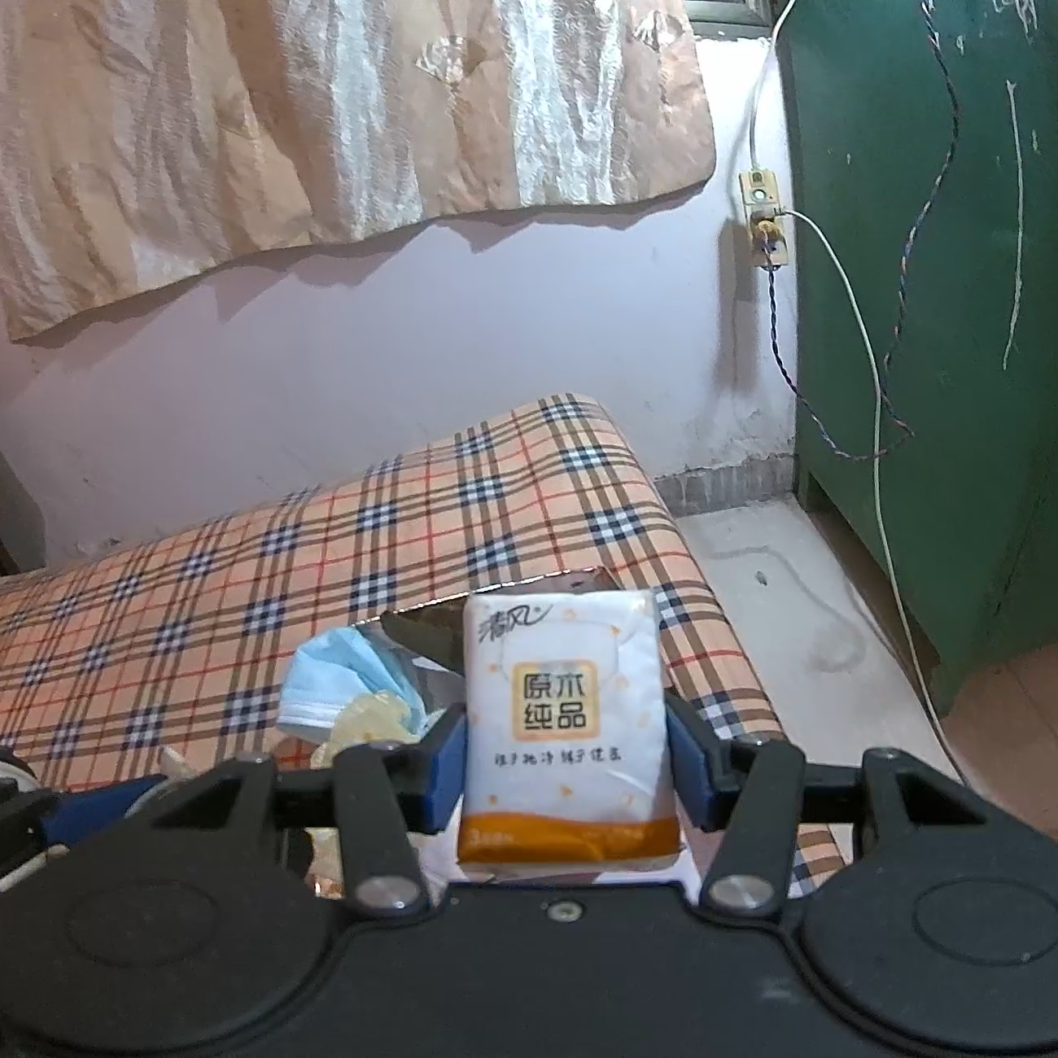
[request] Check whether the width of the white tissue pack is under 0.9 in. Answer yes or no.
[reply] No.
